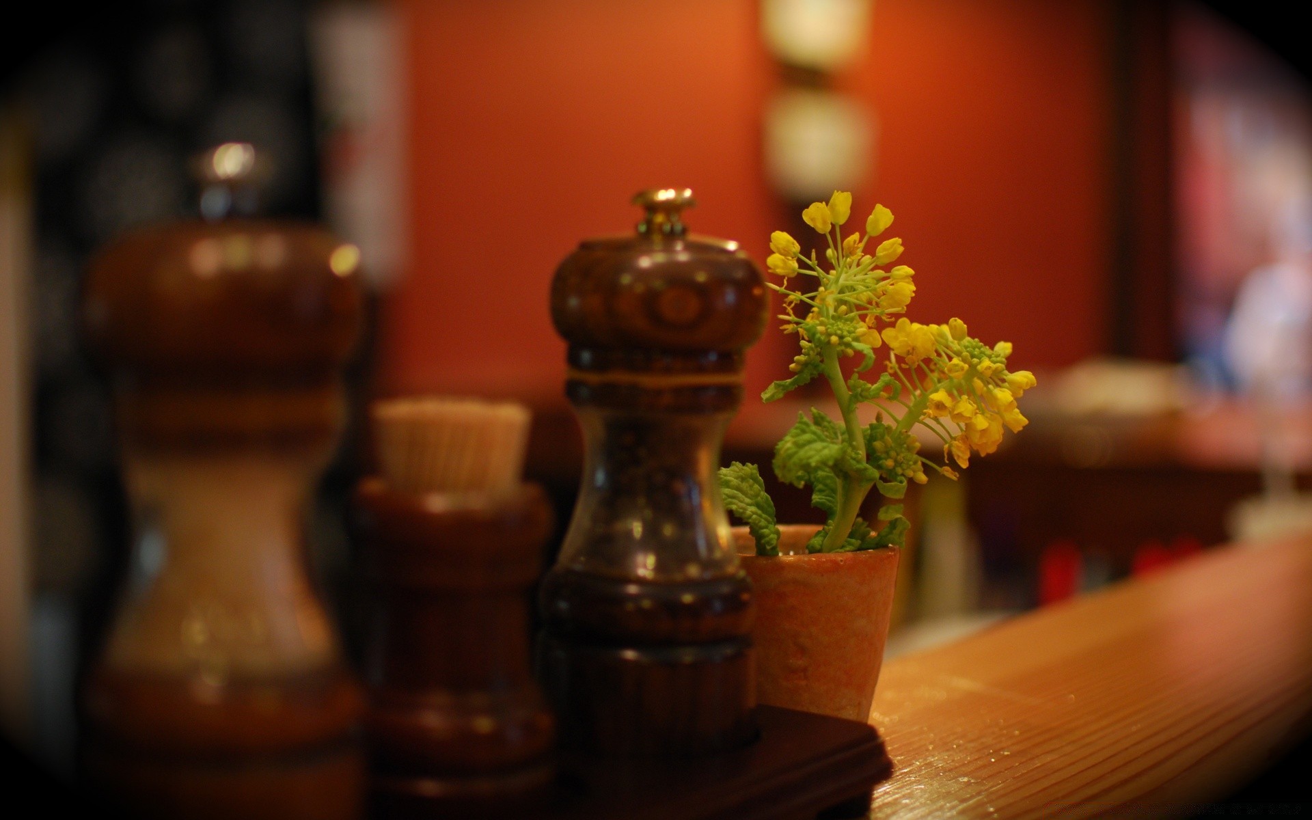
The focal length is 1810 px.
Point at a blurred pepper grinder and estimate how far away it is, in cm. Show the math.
Position in the image: (226, 510)
Edges: (226, 815), (231, 143)
Apparent span = √((231 − 226)² + (815 − 143)²) = 672 px
Real span ≈ 13.9 cm
Distance from the camera = focal length × real span / apparent span = 1810 × 13.9 / 672 = 37.4 cm
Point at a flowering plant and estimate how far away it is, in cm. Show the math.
Position in the image: (900, 389)
Edges: (858, 549), (882, 208)
Apparent span = √((882 − 858)² + (549 − 208)²) = 342 px
Real span ≈ 9.6 cm
Distance from the camera = focal length × real span / apparent span = 1810 × 9.6 / 342 = 50.8 cm
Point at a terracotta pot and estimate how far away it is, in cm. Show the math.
Position in the image: (819, 622)
Edges: (803, 525), (834, 714)
Apparent span = √((834 − 803)² + (714 − 525)²) = 192 px
Real span ≈ 5.3 cm
Distance from the camera = focal length × real span / apparent span = 1810 × 5.3 / 192 = 50.0 cm
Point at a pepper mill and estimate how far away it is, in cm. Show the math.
Position in the image: (654, 492)
Edges: (646, 752), (665, 189)
Apparent span = √((665 − 646)² + (752 − 189)²) = 563 px
Real span ≈ 14.1 cm
Distance from the camera = focal length × real span / apparent span = 1810 × 14.1 / 563 = 45.3 cm
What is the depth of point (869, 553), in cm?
50.6
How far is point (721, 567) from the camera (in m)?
0.462
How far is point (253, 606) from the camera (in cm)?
37.6
